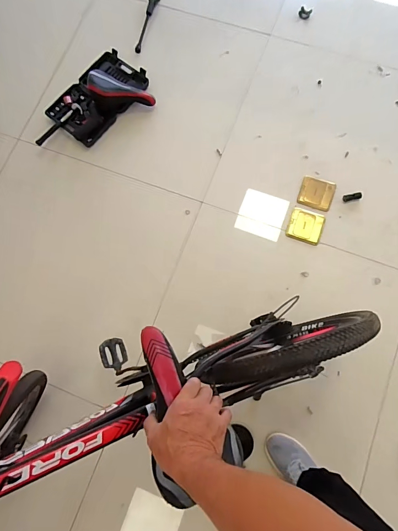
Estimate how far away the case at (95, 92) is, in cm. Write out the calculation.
Edge pixels: (36, 142), (145, 70)
True size ≈ 53.3 cm
Size in pixels = √((145 - 36)² + (142 - 70)²) = 131 px
Focal length ≈ 330 px
Distance = focal length × true size / size in pixels = 330 × 53.3 / 131 = 134.3 cm
